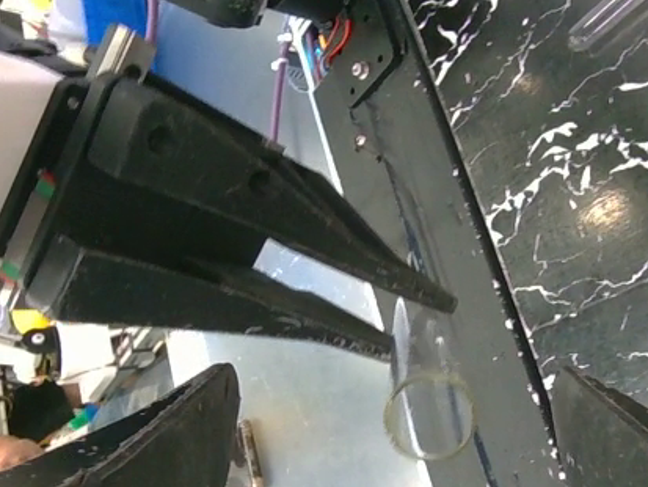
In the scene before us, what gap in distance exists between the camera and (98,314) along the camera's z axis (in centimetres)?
16.9

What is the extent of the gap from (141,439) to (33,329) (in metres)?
1.022

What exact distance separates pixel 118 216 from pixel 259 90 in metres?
0.503

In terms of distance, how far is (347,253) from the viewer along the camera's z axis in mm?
194

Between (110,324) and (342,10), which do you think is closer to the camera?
(110,324)

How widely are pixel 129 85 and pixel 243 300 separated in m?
0.067

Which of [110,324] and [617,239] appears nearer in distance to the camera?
[110,324]

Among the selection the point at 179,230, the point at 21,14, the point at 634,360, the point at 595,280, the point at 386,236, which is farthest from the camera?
the point at 21,14

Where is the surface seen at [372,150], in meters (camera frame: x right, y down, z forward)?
(0.040, -0.074, 0.502)

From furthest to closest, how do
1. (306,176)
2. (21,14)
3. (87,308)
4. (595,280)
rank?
1. (21,14)
2. (595,280)
3. (306,176)
4. (87,308)

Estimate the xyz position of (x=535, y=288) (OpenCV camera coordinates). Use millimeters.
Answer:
(132, 28, 371)

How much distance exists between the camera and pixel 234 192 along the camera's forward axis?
17.7 cm

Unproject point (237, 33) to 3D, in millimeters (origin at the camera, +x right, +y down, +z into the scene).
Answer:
(-91, -224, 698)

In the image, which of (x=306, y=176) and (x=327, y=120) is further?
(x=327, y=120)

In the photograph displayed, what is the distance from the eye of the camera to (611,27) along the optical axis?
0.333 meters

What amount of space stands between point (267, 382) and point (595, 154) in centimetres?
42.4

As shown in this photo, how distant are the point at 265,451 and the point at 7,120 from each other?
554 millimetres

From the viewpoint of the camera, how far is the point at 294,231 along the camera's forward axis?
0.188 meters

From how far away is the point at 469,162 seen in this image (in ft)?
1.375

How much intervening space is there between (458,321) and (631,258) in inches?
5.32

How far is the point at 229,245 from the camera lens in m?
0.220

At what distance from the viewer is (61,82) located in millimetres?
166

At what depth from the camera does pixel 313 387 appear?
57.6 centimetres
